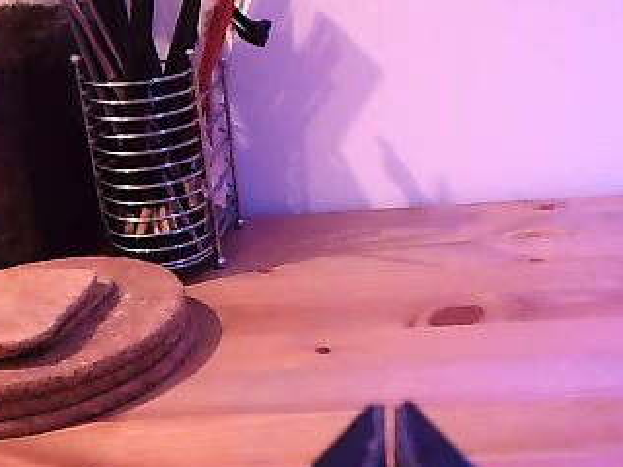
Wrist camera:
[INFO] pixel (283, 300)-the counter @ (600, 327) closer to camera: the counter @ (600, 327)
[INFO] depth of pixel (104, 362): 47.0 cm
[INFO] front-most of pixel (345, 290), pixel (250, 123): pixel (345, 290)
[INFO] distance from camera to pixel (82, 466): 45.8 cm
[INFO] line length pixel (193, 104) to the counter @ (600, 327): 30.6 cm
